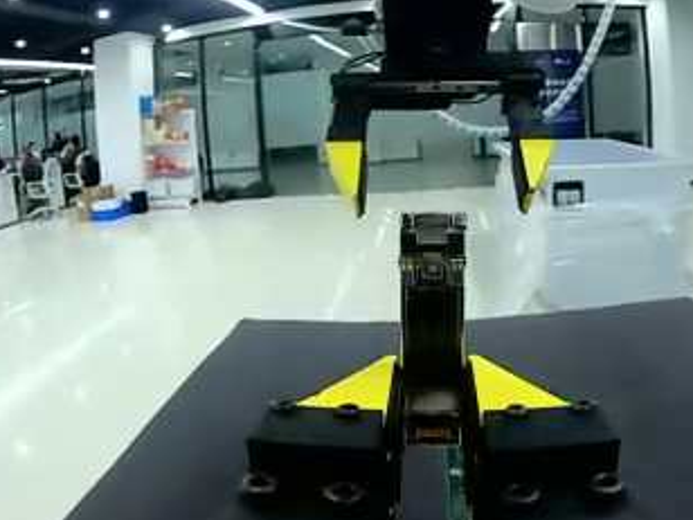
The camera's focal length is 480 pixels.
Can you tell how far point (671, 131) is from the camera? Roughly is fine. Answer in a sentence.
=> The depth is 4.3 m.
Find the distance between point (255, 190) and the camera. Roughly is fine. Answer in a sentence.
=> The camera is 5.7 m from point (255, 190).
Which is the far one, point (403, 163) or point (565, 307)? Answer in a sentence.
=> The farther one is point (403, 163).
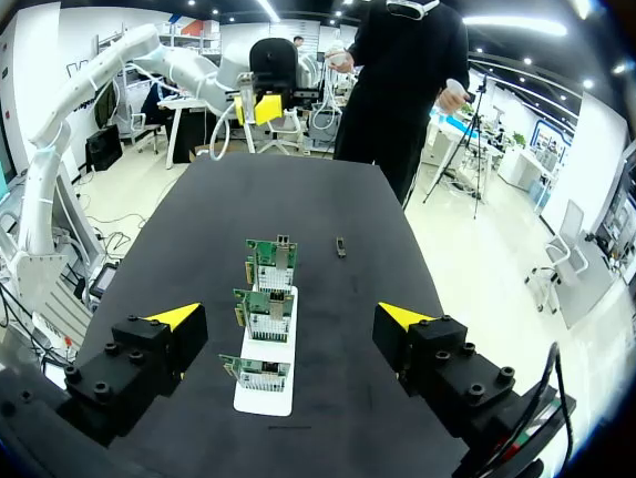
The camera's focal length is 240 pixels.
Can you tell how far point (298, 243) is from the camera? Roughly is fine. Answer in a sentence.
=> The depth is 0.5 m.
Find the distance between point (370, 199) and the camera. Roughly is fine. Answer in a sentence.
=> The camera is 0.6 m from point (370, 199).
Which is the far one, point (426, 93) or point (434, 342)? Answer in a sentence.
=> The farther one is point (426, 93).
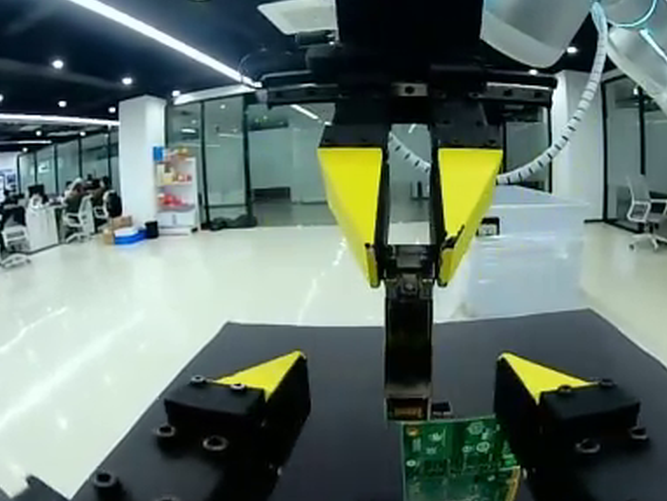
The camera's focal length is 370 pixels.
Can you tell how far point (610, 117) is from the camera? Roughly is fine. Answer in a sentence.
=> The depth is 4.2 m.
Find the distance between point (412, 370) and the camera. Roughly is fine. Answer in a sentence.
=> The camera is 0.1 m from point (412, 370).
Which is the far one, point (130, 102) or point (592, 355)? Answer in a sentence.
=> The farther one is point (130, 102).
